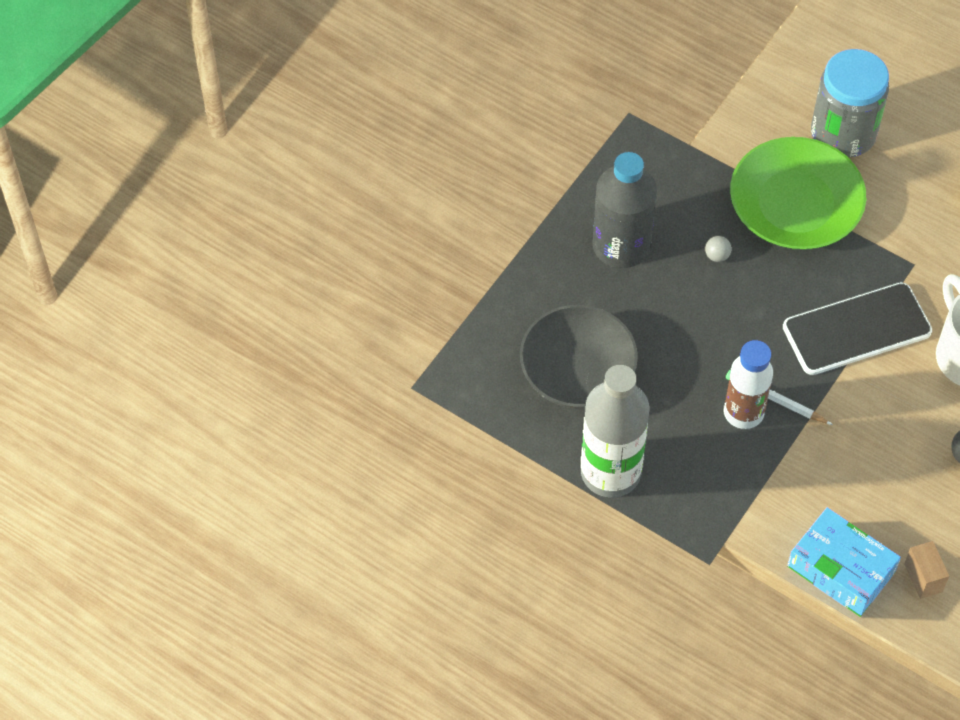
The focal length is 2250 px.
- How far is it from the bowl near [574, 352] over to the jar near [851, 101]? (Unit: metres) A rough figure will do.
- 0.4 metres
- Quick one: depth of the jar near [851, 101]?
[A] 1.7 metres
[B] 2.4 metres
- B
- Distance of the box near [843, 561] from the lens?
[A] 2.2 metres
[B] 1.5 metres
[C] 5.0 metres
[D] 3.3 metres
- A
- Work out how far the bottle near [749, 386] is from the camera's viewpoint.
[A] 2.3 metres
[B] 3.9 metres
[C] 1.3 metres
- A
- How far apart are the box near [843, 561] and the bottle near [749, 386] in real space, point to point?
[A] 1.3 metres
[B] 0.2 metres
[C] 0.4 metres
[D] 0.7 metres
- B
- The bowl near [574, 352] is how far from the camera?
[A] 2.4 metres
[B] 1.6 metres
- A
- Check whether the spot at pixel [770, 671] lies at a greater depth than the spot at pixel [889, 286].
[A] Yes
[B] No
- A
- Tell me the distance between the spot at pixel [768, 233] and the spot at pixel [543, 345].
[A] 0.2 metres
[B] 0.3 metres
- B
